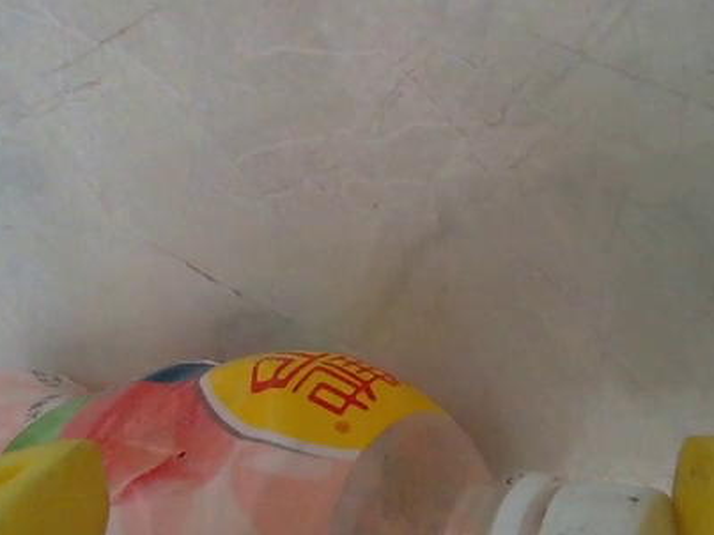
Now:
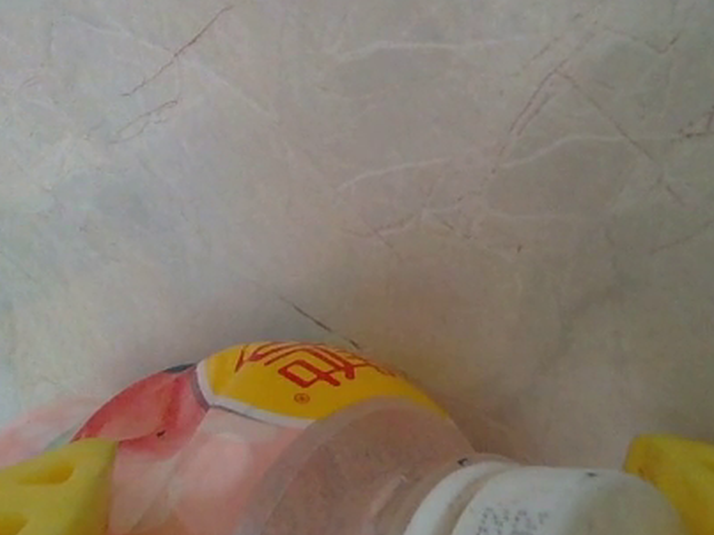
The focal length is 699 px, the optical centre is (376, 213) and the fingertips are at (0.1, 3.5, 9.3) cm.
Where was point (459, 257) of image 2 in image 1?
[329, 214]
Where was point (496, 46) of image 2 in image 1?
[368, 56]
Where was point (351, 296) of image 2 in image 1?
[237, 251]
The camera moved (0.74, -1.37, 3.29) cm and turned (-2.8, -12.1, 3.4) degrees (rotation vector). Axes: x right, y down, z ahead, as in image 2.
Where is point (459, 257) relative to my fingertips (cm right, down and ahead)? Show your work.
In image 1: (329, 214)
Lens distortion: small
Corrected for the turn = (329, 214) rotated by (2.8, 12.1, -3.4) degrees = (476, 178)
Shift in y = 178 - 257 = -79 px
Pixels from centre = 178 - 213 = -35 px
Depth = (focal length * move down - pixels from centre * move ahead) / shift = (699 * (-1.37) - (-35) * 3.29) / (-79) = (-957.63 - (-115.15)) / (-79) = -842.48 / (-79) = 10.7 cm
Right of the camera = (x - centre x) * depth / focal length = (459 - 376) * 10.7 / 699 = 1.3 cm
Down from the camera = (y - centre y) * depth / focal length = (257 - 213) * 10.7 / 699 = 0.7 cm
From the fingertips = (right, down, depth) - fingertips = (1.3, 0.7, 10.7) - (0.1, 3.5, 9.3) = (1.2, -2.8, 1.4) cm
Is that point where the fingertips would close? no
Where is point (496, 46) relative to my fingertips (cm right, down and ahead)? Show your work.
In image 1: (368, 56)
Lens distortion: small
Corrected for the turn = (368, 56) rotated by (2.8, 12.1, -3.4) degrees = (508, 13)
Shift in y = 13 - 46 = -33 px
Pixels from centre = 13 - 213 = -200 px
Depth = (focal length * move down - pixels from centre * move ahead) / shift = (699 * (-1.37) - (-200) * 3.29) / (-33) = (-957.63 - (-658)) / (-33) = -299.63 / (-33) = 9.1 cm
Right of the camera = (x - centre x) * depth / focal length = (496 - 376) * 9.1 / 699 = 1.6 cm
Down from the camera = (y - centre y) * depth / focal length = (46 - 213) * 9.1 / 699 = -2.2 cm
From the fingertips = (right, down, depth) - fingertips = (1.6, -2.2, 9.1) - (0.1, 3.5, 9.3) = (1.5, -5.7, -0.2) cm
Is that point where the fingertips would close? no
